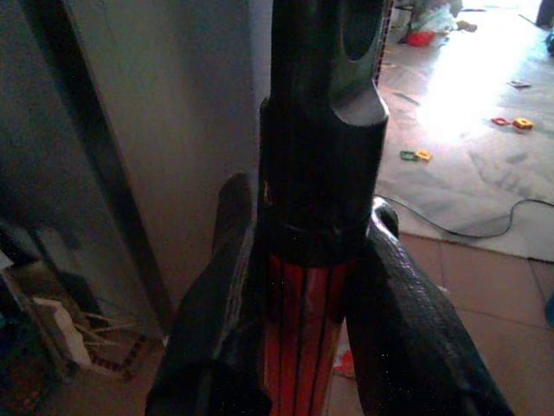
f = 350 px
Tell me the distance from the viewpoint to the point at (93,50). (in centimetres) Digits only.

42.1

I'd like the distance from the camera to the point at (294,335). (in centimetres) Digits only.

8.4

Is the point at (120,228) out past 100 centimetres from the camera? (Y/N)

N

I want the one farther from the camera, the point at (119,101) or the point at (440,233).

point at (440,233)

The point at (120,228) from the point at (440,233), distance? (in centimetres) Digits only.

105.6

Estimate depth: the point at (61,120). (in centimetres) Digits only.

45.1

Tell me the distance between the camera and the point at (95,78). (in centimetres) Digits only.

43.0

